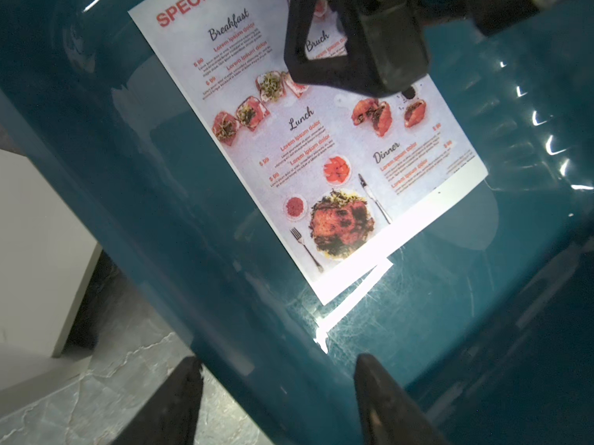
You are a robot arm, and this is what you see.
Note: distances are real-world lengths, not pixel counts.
- how far apart point (230, 159) and point (225, 105)
- 0.03 metres or so.
- Estimate the camera's range to point (225, 105).
- Maybe 0.15 metres.
- camera to point (508, 226) distance pls
- Depth: 0.19 metres.
- Camera distance of point (9, 226)?
- Maybe 0.14 metres.
- dist point (9, 226) to point (508, 226)?
- Looks like 0.31 metres.
